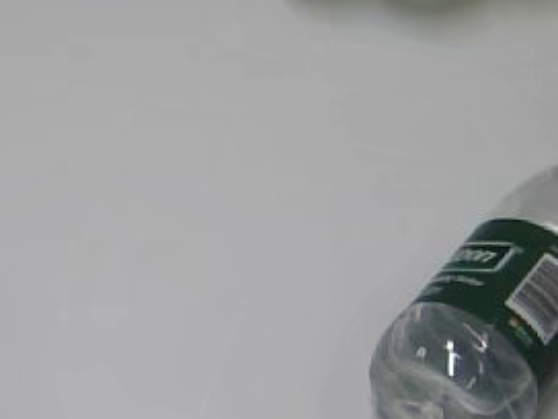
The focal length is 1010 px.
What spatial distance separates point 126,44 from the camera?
1.811 feet

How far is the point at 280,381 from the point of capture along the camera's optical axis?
0.40 m

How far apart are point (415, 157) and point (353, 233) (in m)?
0.06

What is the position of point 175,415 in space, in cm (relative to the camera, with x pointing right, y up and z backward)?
(-4.1, -8.1, -39.2)

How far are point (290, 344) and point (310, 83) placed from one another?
0.17m

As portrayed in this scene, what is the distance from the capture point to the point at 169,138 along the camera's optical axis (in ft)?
1.64

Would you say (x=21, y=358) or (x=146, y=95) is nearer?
(x=21, y=358)

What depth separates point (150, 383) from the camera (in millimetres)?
402

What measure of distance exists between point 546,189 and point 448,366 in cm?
9.6

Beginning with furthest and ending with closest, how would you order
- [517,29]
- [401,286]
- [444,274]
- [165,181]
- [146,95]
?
[517,29] > [146,95] > [165,181] > [401,286] > [444,274]

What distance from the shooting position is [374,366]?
0.38m

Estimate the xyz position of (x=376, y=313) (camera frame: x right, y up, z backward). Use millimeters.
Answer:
(41, -44, -429)

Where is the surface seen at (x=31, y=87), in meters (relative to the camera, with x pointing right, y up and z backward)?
(-0.131, 0.065, -0.526)

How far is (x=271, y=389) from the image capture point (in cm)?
40.1

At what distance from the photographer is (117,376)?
40.3 cm

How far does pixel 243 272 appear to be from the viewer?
442 mm

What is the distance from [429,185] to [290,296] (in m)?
0.10

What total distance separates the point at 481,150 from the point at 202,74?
14.9cm

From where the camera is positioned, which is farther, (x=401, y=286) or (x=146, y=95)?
(x=146, y=95)

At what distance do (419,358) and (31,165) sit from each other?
0.736 feet

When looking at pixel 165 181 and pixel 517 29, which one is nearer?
pixel 165 181

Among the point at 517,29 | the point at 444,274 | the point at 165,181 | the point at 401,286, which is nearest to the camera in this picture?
the point at 444,274

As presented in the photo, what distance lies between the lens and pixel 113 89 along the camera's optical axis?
526 millimetres
